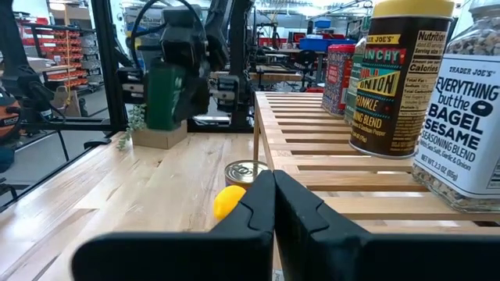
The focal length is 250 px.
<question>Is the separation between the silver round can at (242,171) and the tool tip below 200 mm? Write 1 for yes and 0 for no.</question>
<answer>0</answer>
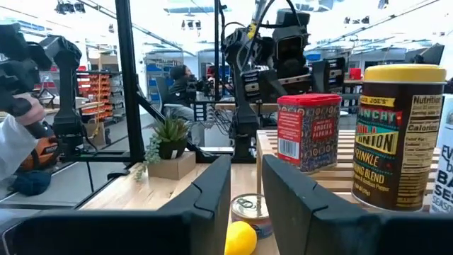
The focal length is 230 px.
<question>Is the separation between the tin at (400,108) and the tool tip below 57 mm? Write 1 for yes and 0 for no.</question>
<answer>0</answer>
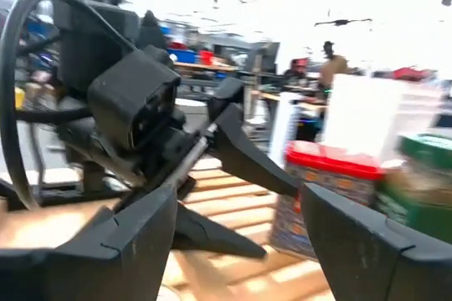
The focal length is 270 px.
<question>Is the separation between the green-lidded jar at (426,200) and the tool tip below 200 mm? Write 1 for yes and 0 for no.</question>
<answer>1</answer>
